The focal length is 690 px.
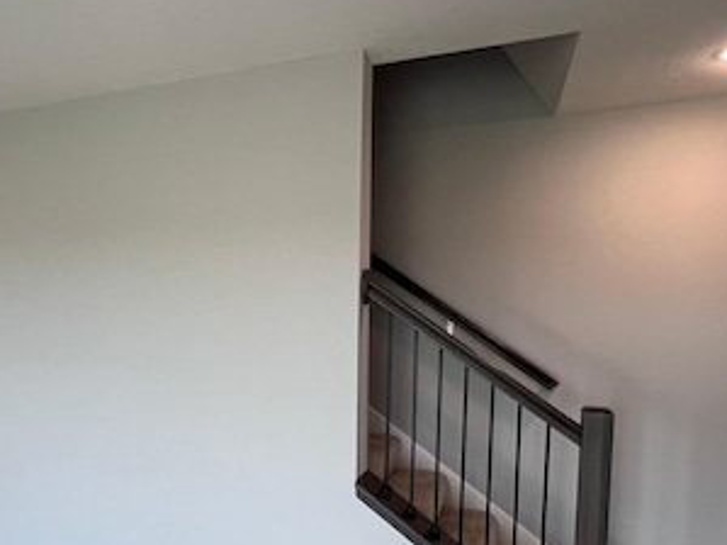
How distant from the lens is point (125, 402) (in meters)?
2.84

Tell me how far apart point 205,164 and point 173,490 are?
1.37 m

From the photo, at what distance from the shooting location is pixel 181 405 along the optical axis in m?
2.77

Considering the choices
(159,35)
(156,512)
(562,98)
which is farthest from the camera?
(562,98)

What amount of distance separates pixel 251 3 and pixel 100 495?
2.10 metres

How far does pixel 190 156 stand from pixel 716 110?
2306 millimetres

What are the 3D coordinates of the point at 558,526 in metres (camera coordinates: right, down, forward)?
(0.92, 1.27, 3.56)

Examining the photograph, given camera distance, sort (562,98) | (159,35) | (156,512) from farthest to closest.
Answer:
(562,98)
(156,512)
(159,35)

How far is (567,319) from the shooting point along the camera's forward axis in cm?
360

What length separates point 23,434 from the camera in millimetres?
2974

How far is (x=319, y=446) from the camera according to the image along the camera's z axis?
2592 mm

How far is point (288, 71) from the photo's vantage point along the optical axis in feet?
8.87

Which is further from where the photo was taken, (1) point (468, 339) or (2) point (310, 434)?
(1) point (468, 339)

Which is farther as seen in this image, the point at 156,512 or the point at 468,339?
the point at 468,339

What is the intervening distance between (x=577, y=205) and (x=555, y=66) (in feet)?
2.59

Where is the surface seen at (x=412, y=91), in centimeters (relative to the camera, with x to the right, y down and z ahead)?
(20, -88, 371)

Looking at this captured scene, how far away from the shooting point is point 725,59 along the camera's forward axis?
9.82ft

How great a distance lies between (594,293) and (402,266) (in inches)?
35.1

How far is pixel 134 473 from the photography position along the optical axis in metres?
2.81

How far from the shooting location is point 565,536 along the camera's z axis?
355cm

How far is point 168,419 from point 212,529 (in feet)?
1.62

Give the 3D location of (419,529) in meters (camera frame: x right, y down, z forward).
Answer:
(0.19, 0.93, 2.51)

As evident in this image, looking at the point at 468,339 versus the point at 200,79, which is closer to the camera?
the point at 200,79
